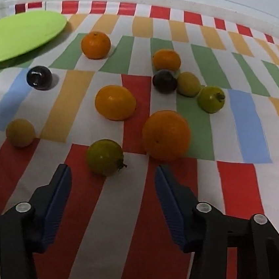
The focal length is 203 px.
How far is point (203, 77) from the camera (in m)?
0.247
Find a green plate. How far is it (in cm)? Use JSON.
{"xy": [12, 37], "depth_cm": 32.8}
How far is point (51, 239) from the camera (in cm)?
6.9
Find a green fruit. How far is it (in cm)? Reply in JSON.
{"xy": [105, 157], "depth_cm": 14.3}
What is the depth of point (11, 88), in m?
0.230
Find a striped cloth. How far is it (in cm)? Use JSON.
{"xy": [235, 193], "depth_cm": 13.8}
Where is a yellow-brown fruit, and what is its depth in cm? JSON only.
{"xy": [20, 132], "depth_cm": 16.2}
